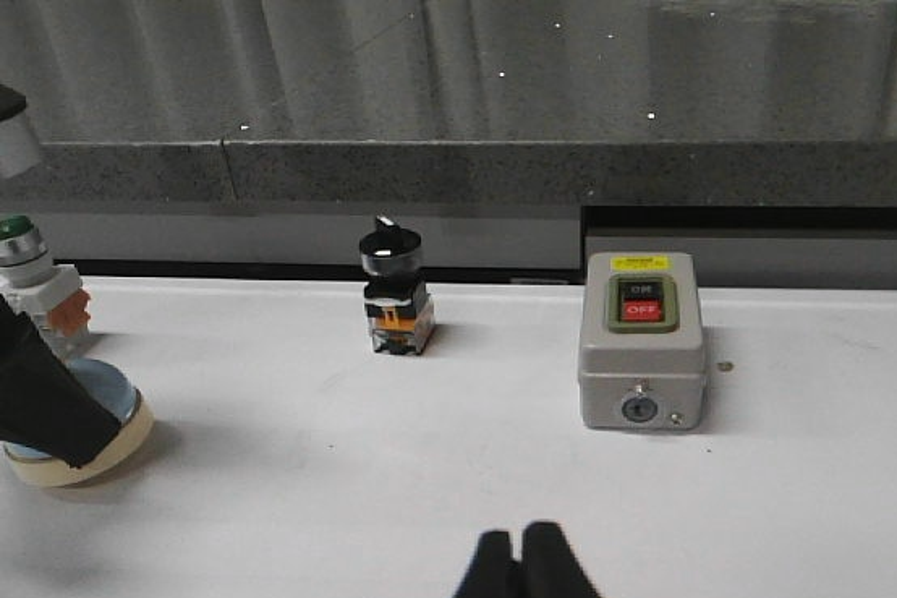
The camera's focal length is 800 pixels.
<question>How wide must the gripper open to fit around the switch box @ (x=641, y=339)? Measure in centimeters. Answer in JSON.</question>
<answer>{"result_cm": 5.6}</answer>
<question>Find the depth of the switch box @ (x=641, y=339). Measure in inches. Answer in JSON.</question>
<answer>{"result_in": 14.4}</answer>
